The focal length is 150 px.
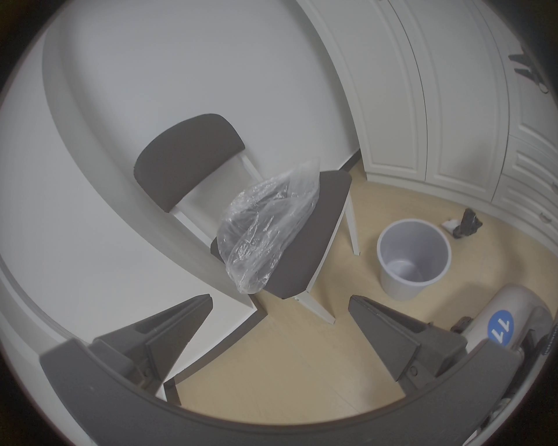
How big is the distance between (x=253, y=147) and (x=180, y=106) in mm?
372

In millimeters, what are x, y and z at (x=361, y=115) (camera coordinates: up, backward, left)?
(588, -644, -445)

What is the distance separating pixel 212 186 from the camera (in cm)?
62.4

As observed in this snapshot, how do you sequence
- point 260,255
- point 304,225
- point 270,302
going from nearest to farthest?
point 260,255
point 304,225
point 270,302

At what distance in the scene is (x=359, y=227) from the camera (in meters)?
0.763

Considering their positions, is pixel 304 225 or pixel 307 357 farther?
pixel 307 357

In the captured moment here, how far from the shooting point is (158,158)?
34.2cm

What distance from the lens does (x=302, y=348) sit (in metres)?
0.489

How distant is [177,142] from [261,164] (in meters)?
0.425

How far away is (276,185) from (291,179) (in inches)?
1.91

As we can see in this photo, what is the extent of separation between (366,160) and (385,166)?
132mm

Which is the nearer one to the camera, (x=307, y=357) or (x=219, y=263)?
(x=307, y=357)

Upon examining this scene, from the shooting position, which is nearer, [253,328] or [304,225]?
[304,225]

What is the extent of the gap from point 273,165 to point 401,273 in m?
0.792

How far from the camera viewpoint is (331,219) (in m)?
0.313

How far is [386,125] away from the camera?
1.905ft

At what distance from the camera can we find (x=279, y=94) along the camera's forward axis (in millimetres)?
635

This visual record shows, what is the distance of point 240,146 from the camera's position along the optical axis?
534 millimetres

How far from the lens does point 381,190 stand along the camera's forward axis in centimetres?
85.3

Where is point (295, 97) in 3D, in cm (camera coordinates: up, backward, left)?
(70.3, -68.8, -9.1)

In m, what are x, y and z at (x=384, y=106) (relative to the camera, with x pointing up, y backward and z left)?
(0.562, -0.513, -0.510)

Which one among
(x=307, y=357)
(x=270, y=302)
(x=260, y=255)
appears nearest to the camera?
(x=260, y=255)

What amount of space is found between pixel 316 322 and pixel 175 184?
2.349 ft
